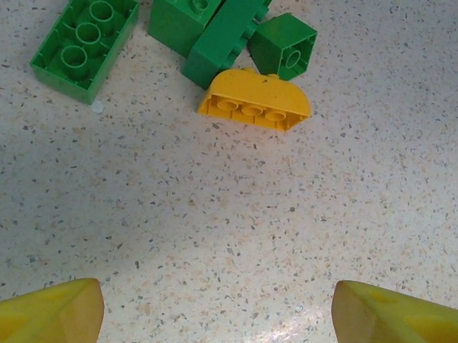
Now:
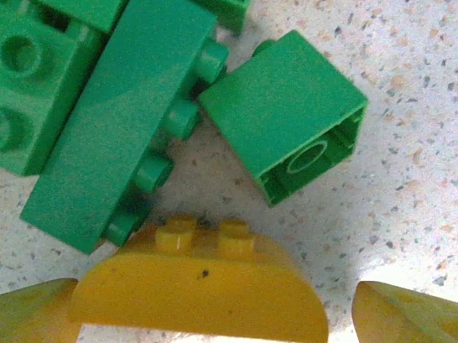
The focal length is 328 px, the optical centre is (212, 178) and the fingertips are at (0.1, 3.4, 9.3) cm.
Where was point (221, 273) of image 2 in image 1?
[272, 81]
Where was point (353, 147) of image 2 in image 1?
[307, 65]
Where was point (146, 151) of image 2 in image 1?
[240, 36]
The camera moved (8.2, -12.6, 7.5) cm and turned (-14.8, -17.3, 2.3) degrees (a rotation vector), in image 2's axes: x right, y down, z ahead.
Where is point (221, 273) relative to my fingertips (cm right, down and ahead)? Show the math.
Same point in image 1: (272, 81)
Lens distortion: small
With the camera's turn undone = (272, 81) rotated by (14.8, 17.3, -2.3) degrees = (394, -46)
Parallax in y = -46 - 273 = -319 px
Pixels from centre = -46 - 178 = -224 px
Depth = (focal length * move down - pixels from centre * move ahead) / parallax = (328 * (-12.6) - (-224) * 7.5) / (-319) = (-4132.8 - (-1680)) / (-319) = -2452.8 / (-319) = 7.7 cm
Right of the camera = (x - centre x) * depth / focal length = (221 - 212) * 7.7 / 328 = 0.2 cm
Down from the camera = (y - centre y) * depth / focal length = (273 - 178) * 7.7 / 328 = 2.2 cm
From the fingertips = (right, down, depth) - fingertips = (0.2, 2.2, 7.7) - (0.1, 3.4, 9.3) = (0.1, -1.2, -1.6) cm
Between the fingers? maybe
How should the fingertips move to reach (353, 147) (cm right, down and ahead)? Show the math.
Same point in image 1: (307, 65)
Lens distortion: small
With the camera's turn undone = (307, 65) rotated by (14.8, 17.3, -2.3) degrees = (447, -80)
Parallax in y = -80 - 147 = -227 px
Pixels from centre = -80 - 178 = -258 px
Depth = (focal length * move down - pixels from centre * move ahead) / parallax = (328 * (-12.6) - (-258) * 7.5) / (-227) = (-4132.8 - (-1935)) / (-227) = -2197.8 / (-227) = 9.7 cm
Right of the camera = (x - centre x) * depth / focal length = (353 - 212) * 9.7 / 328 = 4.2 cm
Down from the camera = (y - centre y) * depth / focal length = (147 - 178) * 9.7 / 328 = -0.9 cm
From the fingertips = (right, down, depth) - fingertips = (4.2, -0.9, 9.7) - (0.1, 3.4, 9.3) = (4.1, -4.3, 0.4) cm
Between the fingers? no
